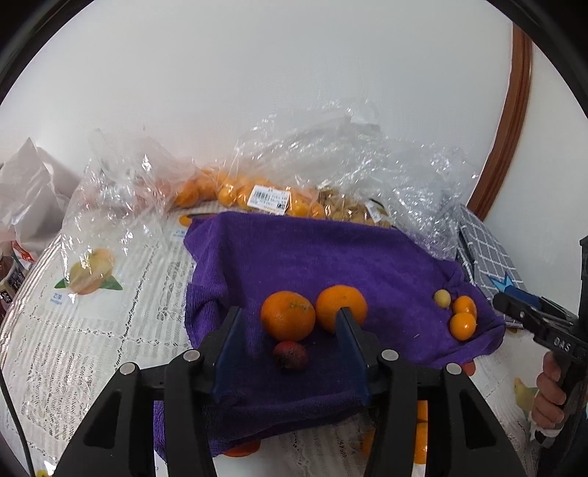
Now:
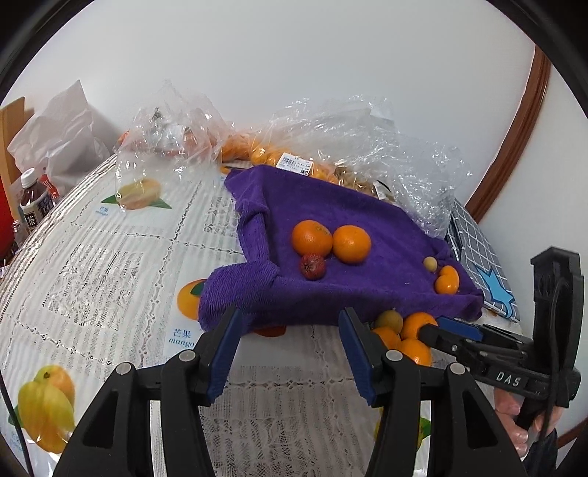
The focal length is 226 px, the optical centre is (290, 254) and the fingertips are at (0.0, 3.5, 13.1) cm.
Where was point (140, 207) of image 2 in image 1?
[92, 290]
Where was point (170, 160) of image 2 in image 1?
[118, 224]
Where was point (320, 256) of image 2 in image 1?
[298, 344]
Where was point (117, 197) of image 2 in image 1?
[66, 282]
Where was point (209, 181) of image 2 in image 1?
[166, 240]
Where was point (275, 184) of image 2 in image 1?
[242, 235]
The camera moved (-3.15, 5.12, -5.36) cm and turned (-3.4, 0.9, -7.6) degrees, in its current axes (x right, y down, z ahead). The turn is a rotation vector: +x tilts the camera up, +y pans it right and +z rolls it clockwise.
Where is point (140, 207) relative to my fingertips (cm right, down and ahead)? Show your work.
In image 1: (92, 290)
Lens distortion: too large to triangulate
Estimated depth: about 19.9 cm
Right of the camera: about -16.0 cm
Down from the camera: about -5.0 cm
Offset = (right, down, depth) - fingertips = (-16.0, -5.0, 19.9) - (0.0, 3.5, 13.1) = (-16.0, -8.5, 6.8) cm
Would closing now pinch that exact spot? no
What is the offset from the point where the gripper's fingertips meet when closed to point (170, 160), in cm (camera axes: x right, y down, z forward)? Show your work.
In image 1: (118, 224)
Lens distortion: too large to triangulate
Estimated depth: about 24.6 cm
Right of the camera: about -15.7 cm
Down from the camera: about -12.2 cm
Offset = (right, down, depth) - fingertips = (-15.7, -12.2, 24.6) - (0.0, 3.5, 13.1) = (-15.7, -15.7, 11.5) cm
Would closing now pinch that exact spot? no
